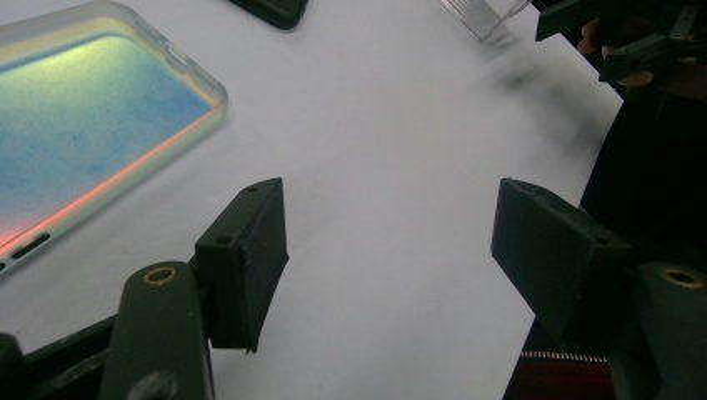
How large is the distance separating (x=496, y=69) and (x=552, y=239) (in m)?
0.316

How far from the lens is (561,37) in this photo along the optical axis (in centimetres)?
48.1

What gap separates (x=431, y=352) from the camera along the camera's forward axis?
17.1cm

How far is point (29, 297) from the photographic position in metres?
0.112

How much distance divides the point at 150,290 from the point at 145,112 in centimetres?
12.1

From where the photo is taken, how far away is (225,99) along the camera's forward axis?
0.182 m

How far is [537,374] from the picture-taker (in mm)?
211

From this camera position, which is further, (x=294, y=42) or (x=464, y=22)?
(x=464, y=22)

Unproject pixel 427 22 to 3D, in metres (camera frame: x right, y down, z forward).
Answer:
(0.067, -0.161, 0.325)

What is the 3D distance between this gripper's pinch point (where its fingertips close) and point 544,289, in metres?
0.048

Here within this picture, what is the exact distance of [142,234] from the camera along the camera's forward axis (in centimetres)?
13.5

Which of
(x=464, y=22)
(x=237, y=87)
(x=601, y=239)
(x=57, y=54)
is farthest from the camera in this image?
(x=464, y=22)

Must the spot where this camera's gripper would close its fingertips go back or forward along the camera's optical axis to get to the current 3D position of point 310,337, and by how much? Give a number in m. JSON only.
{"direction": "forward", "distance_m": 0.036}

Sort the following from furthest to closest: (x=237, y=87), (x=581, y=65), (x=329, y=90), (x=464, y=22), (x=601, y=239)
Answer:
1. (x=581, y=65)
2. (x=464, y=22)
3. (x=329, y=90)
4. (x=237, y=87)
5. (x=601, y=239)

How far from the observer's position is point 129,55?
16.6cm

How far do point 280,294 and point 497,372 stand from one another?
0.395ft

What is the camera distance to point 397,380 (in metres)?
0.156

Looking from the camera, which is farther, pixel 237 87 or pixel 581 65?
pixel 581 65

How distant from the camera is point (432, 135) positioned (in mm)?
251

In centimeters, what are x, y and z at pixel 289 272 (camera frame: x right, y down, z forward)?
(-2.8, 3.1, 15.6)

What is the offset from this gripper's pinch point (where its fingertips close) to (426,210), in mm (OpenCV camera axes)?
(33, 4, 102)

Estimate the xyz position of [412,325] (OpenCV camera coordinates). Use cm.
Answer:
(2.8, 6.0, 17.3)

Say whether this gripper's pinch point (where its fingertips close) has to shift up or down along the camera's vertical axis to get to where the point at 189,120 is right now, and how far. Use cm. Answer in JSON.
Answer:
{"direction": "up", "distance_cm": 3.8}

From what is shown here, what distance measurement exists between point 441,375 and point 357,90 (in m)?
0.171

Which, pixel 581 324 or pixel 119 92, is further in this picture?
pixel 119 92

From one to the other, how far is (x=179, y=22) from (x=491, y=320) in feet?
0.762

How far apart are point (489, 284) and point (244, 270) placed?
0.579 feet
